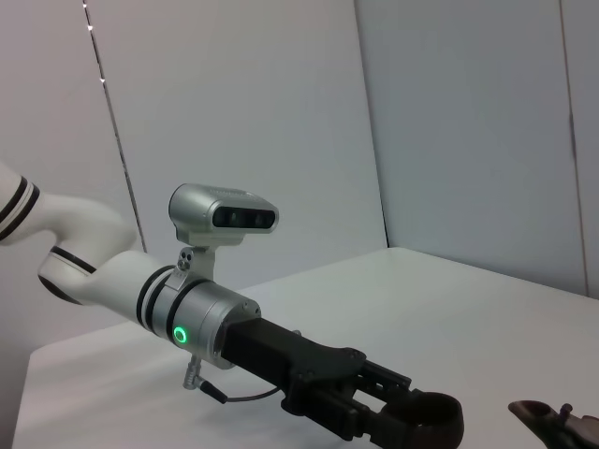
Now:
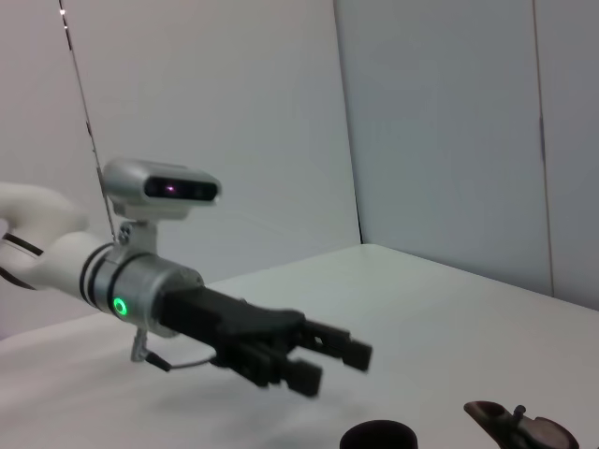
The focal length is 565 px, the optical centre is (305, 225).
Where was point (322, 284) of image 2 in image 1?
[350, 289]
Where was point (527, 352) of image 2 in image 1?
[564, 352]
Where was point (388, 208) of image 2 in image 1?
[415, 211]
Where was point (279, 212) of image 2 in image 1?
[305, 218]
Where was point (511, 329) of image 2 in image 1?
[547, 330]
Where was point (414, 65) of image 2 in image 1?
[438, 66]
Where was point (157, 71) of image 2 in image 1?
[183, 82]
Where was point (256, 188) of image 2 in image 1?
[282, 194]
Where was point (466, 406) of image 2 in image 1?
[510, 406]
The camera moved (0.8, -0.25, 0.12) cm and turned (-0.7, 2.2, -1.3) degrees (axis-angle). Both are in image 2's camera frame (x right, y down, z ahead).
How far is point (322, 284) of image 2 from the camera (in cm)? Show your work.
Match in image 1: (350, 289)
Lens distortion: small
Corrected for the turn = (350, 289) rotated by (0.7, -2.2, 1.3) degrees = (327, 283)
Shift in x = 327 - 322 = 5 px, too small to triangulate
Depth by eye ~ 80.2 cm
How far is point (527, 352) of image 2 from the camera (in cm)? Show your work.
Match in image 1: (564, 352)
Lens distortion: small
Corrected for the turn = (564, 352) rotated by (0.7, -2.2, 1.3) degrees = (535, 348)
Shift in x = 535 - 527 = 8 px, too small to triangulate
Depth by eye ~ 52.7 cm
